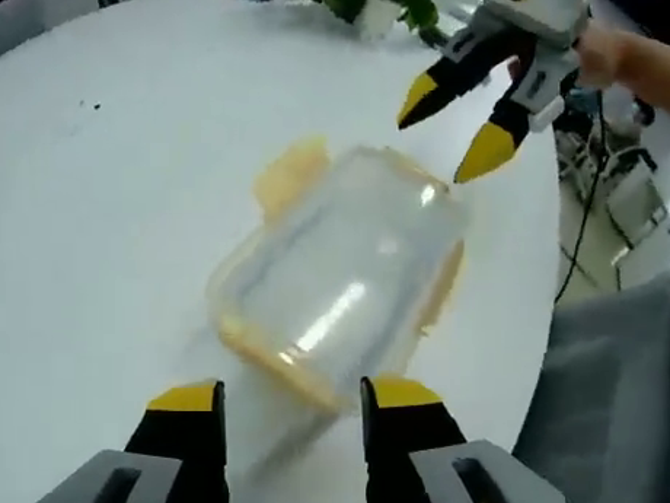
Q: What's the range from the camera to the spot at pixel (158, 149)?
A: 26 centimetres
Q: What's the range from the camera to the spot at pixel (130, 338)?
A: 17 centimetres
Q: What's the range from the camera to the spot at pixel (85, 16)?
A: 44 centimetres
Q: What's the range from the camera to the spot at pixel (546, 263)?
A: 34 centimetres
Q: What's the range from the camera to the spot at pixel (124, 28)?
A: 41 centimetres
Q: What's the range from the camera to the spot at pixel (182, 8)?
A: 51 centimetres
